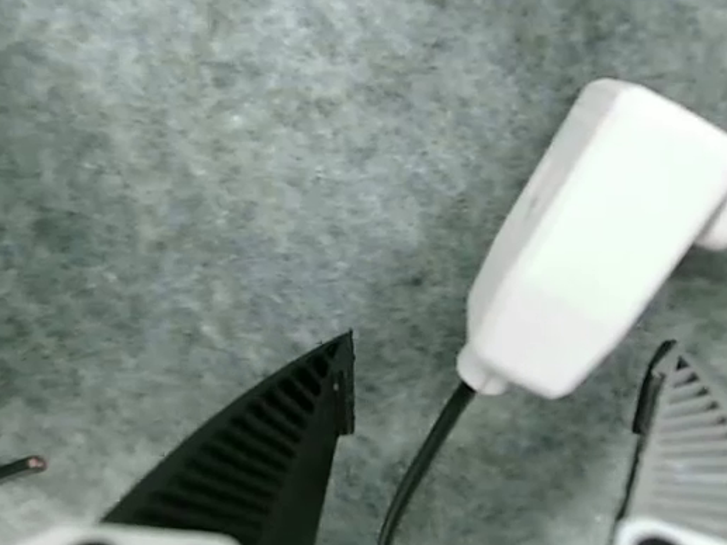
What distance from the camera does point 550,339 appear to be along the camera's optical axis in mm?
102

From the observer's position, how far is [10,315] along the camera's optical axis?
5.64 inches

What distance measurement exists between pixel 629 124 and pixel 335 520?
4.62 inches

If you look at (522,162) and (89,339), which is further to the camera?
(89,339)

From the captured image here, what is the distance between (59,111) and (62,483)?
0.094 m

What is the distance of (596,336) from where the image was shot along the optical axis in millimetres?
99

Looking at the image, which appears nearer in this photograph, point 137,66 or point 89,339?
point 137,66

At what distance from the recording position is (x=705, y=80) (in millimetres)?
106

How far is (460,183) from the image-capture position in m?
0.119

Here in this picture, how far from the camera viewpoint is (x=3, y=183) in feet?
0.426

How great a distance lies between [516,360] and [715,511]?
36 millimetres

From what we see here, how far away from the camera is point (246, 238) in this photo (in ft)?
0.423

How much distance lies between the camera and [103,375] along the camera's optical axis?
147 mm

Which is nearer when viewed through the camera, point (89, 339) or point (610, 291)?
point (610, 291)

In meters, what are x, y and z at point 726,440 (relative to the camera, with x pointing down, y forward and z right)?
(0.025, 0.094, 0.054)

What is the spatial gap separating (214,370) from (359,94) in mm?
69

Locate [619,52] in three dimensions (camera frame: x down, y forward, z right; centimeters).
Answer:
(-3.8, 10.6, 4.4)
